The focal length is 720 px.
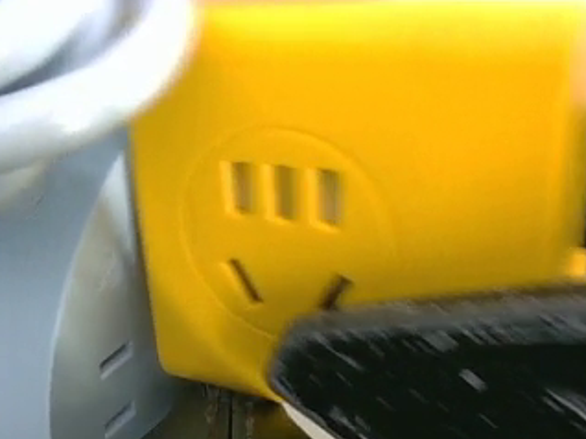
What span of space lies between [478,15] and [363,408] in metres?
0.049

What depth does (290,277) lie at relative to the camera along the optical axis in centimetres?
9.7

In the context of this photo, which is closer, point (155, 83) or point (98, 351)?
point (155, 83)

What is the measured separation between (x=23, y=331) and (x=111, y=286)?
1.4cm

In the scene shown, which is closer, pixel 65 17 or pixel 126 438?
pixel 65 17

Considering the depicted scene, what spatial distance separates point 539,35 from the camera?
0.081m

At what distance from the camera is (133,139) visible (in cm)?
9.8

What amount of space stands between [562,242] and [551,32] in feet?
0.081

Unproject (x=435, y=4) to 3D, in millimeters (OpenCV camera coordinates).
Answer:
(16, -24, 85)

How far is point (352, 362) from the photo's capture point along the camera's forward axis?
0.092 metres

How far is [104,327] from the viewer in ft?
0.337

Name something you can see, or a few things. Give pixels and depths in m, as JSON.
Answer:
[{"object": "pale blue round plug", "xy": [23, 371], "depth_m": 0.097}]

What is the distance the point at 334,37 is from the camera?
87mm

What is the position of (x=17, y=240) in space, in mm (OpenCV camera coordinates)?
(-38, 3, 96)

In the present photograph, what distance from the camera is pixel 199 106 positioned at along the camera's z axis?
0.093 metres

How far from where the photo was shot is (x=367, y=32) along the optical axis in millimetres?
86

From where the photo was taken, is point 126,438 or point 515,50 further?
point 126,438
